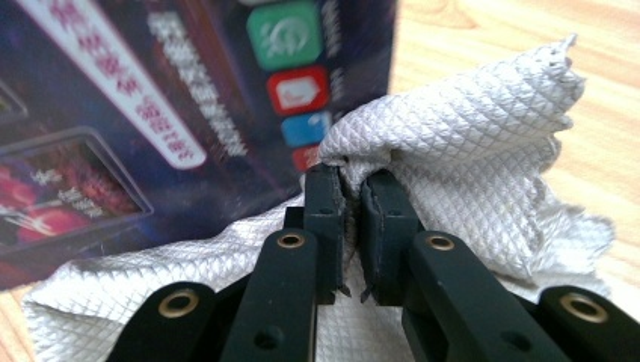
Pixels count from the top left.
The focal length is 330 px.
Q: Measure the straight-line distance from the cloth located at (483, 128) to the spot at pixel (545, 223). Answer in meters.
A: Roughly 0.040 meters
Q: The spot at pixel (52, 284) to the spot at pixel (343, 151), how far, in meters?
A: Roughly 0.093 meters
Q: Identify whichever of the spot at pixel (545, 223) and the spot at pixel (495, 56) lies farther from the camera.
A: The spot at pixel (495, 56)
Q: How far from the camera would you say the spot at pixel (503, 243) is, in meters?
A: Roughly 0.089 meters
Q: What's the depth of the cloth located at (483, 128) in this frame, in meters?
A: Roughly 0.074 meters
